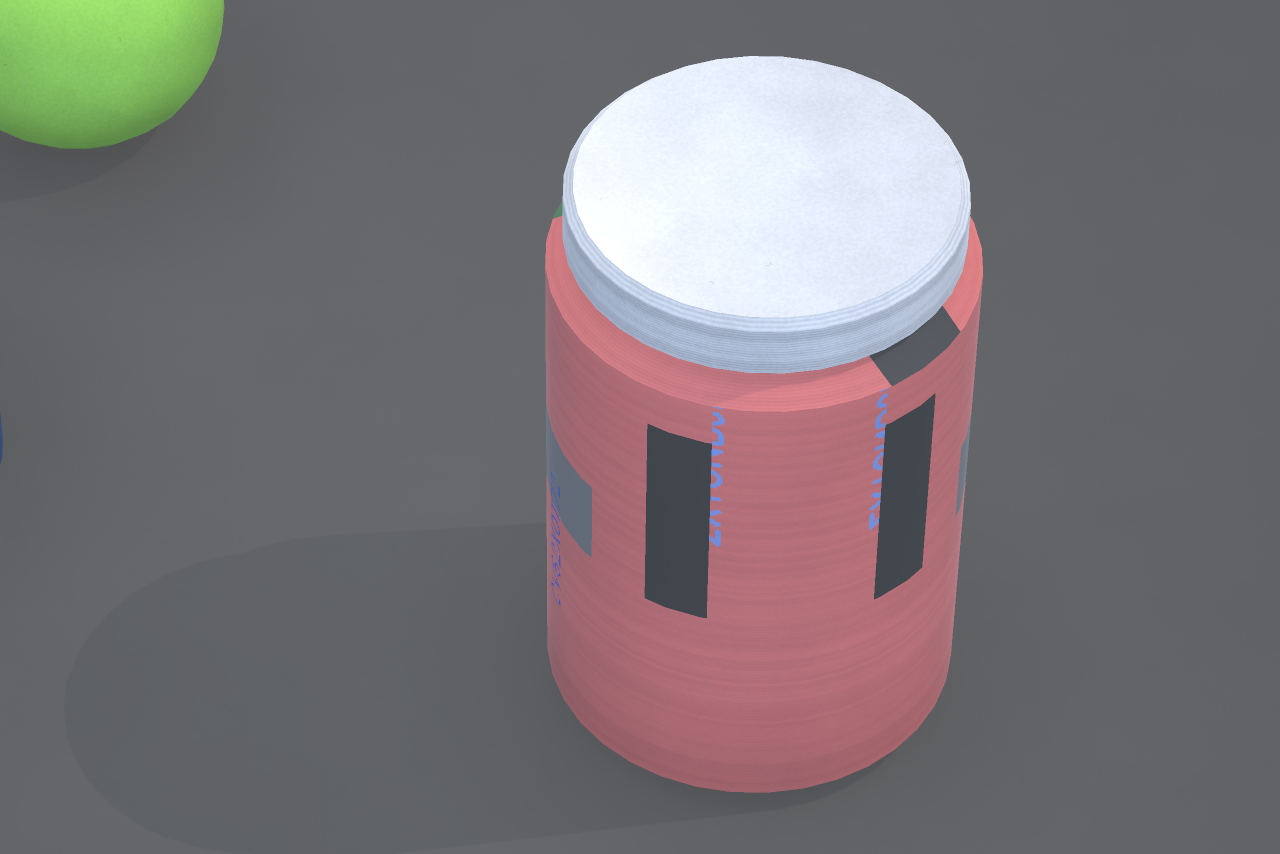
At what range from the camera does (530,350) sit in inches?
43.28

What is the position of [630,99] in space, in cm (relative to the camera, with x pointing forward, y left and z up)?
(95.0, 0.2, 6.6)

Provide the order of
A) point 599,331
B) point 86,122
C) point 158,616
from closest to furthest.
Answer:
point 599,331 → point 158,616 → point 86,122

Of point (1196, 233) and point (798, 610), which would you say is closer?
point (798, 610)

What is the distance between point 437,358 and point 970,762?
0.557 ft

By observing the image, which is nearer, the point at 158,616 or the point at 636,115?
the point at 636,115

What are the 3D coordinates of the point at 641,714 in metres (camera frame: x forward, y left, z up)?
(0.990, 0.000, -0.060)

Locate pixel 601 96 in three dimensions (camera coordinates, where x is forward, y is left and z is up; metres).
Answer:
(1.163, 0.009, 0.081)

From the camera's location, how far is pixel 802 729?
3.230ft

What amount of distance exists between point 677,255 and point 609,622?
3.77 inches

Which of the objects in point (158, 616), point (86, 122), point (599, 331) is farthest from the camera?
point (86, 122)

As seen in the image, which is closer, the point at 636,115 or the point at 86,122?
the point at 636,115

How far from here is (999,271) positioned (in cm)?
112.0

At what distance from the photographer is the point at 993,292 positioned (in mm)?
1115

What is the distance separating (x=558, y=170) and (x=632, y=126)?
0.199m

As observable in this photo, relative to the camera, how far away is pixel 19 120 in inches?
44.04

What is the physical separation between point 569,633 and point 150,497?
0.120 m

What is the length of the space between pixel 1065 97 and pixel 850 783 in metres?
0.230

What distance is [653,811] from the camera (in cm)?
100.1

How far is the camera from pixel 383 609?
3.416 feet

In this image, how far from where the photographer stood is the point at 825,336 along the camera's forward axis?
909mm

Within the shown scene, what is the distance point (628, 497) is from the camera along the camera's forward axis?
3.106ft

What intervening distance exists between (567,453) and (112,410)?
16.4cm
